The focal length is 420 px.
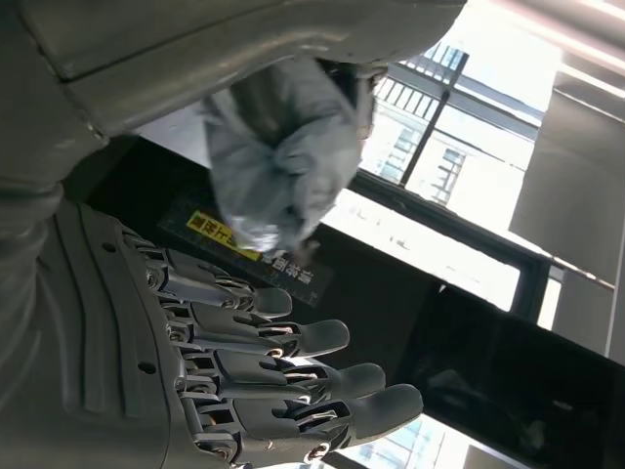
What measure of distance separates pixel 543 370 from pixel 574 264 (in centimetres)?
236.7

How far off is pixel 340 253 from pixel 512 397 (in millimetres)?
223

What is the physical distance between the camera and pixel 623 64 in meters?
2.682

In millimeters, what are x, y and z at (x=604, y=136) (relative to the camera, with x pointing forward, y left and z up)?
(2786, -2005, 676)

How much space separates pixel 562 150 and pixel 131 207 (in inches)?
118.47

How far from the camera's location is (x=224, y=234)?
460 mm

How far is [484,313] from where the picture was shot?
0.431m

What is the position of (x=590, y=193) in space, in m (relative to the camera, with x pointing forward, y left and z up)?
(2.586, -1.771, 0.259)

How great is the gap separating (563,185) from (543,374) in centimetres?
266.3

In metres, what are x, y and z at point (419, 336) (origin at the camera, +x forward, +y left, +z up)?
(0.422, -0.109, -0.104)

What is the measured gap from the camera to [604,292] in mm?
2298

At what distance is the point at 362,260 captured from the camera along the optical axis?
0.455m

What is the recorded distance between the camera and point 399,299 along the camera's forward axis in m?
0.438

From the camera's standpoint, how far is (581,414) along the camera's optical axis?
38.7cm

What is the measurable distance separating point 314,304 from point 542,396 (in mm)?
241

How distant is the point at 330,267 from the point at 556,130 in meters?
2.997

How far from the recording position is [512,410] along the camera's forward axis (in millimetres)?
391

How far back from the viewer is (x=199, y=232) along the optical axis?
0.460m
